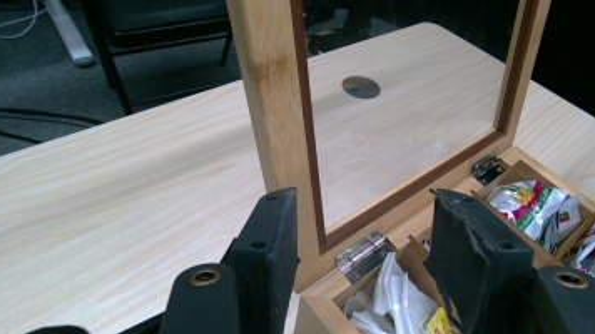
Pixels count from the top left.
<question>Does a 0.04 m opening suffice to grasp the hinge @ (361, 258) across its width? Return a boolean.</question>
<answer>True</answer>
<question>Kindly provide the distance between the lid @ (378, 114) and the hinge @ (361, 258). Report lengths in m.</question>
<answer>Roughly 0.084 m</answer>
